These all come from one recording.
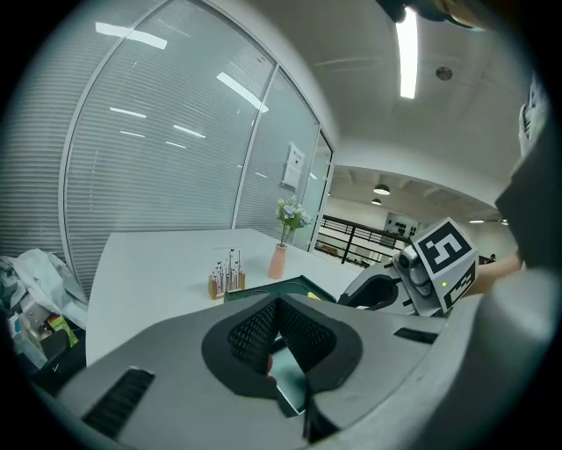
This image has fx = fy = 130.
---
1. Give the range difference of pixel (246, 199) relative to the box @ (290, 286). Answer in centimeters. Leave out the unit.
75.0
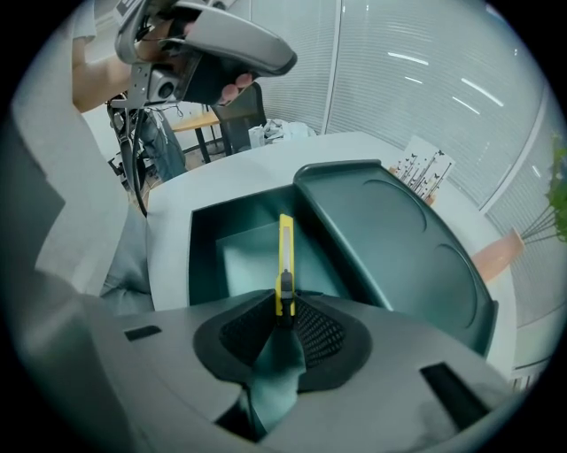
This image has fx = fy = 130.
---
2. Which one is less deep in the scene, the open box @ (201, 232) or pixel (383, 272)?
pixel (383, 272)
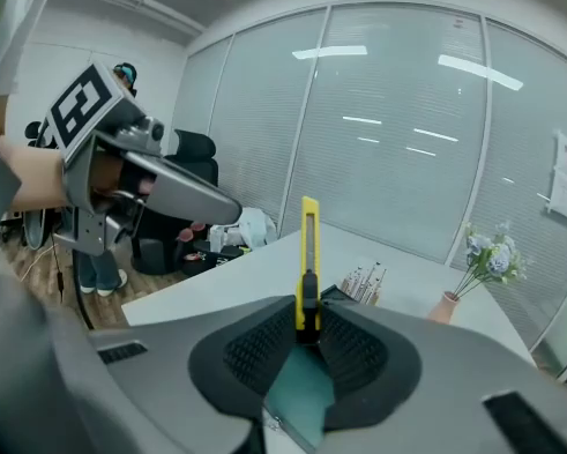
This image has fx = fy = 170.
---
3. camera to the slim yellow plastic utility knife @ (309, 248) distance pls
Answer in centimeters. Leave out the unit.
12.8
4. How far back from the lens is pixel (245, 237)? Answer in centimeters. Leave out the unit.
110.2
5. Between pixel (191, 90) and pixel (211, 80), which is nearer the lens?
pixel (211, 80)
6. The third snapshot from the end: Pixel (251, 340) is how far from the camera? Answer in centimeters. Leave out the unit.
6.2
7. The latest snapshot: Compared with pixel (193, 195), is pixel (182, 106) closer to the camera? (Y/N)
N.
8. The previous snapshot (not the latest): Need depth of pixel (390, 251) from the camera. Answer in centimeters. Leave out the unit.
8.5
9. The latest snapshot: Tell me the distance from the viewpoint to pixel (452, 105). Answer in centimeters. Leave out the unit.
53.4
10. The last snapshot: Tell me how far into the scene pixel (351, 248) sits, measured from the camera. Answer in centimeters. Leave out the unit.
79.6
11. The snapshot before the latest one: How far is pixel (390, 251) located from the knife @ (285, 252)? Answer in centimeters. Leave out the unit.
9.0
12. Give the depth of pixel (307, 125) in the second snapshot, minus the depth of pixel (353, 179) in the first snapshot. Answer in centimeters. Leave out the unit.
-343.8
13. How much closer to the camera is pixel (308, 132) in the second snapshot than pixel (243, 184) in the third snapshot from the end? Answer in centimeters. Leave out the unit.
18.0
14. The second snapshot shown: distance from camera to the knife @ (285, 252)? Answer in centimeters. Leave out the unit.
12.8
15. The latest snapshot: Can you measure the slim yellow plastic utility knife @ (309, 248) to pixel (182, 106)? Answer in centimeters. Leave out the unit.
280.4
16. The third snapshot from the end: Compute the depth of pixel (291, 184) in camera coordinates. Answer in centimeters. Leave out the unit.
157.8
